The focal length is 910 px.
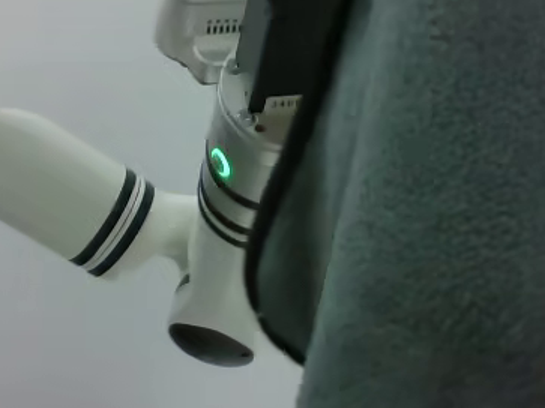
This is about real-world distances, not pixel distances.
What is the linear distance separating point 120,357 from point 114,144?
0.193 m

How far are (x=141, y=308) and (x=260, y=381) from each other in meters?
0.128

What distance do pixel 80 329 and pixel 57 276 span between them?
2.04 inches

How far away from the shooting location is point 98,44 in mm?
801

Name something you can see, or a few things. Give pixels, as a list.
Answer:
- towel (505, 251)

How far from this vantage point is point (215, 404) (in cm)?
82.6

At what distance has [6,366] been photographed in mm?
819

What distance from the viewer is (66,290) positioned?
0.815 m

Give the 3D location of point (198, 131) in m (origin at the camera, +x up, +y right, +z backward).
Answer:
(0.065, -0.065, -0.806)

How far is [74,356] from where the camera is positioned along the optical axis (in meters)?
0.819

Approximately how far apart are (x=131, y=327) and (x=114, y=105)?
0.200m

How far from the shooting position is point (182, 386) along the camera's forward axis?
824 millimetres

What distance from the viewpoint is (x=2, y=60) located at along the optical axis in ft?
2.633

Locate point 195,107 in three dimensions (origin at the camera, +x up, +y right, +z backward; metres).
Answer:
(0.086, -0.068, -0.804)

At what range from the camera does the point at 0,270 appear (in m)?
0.812
